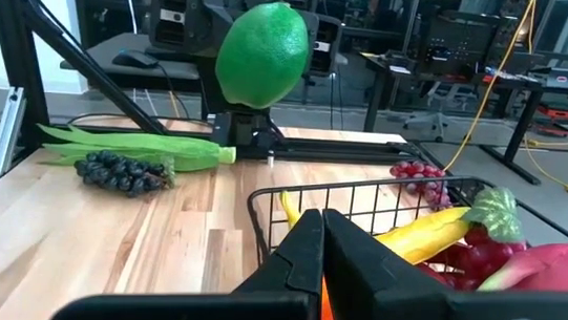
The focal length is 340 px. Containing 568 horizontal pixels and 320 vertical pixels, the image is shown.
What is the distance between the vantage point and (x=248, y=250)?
1.393 feet

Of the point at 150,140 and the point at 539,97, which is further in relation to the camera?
the point at 539,97

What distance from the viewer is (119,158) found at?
508 mm

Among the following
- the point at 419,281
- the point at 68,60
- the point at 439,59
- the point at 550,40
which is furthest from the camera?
the point at 550,40

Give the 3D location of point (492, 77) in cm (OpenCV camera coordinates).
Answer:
(135.2, -53.7, 215.1)

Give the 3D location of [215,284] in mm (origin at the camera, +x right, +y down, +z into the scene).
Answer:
(-74, 137, 371)

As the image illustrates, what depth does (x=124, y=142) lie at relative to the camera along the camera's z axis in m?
0.55

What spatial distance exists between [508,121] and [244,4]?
414.1cm

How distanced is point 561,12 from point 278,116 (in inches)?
120.64

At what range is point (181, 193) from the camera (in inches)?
20.36

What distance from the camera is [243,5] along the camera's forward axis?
1.063 ft

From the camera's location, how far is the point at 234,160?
0.59 metres

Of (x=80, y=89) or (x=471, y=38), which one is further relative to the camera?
(x=80, y=89)

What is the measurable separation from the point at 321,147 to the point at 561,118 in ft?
13.49

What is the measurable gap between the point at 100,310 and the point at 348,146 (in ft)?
2.31

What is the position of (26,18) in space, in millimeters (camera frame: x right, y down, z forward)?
(-385, -212, 515)

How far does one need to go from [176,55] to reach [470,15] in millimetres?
1855

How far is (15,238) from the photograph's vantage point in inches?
15.66

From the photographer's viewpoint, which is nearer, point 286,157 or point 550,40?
point 286,157

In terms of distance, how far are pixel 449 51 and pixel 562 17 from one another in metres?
2.33

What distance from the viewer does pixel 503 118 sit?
3.56 metres

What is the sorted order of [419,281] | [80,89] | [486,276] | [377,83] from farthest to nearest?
1. [80,89]
2. [377,83]
3. [486,276]
4. [419,281]

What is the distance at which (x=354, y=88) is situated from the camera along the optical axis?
3.56 metres
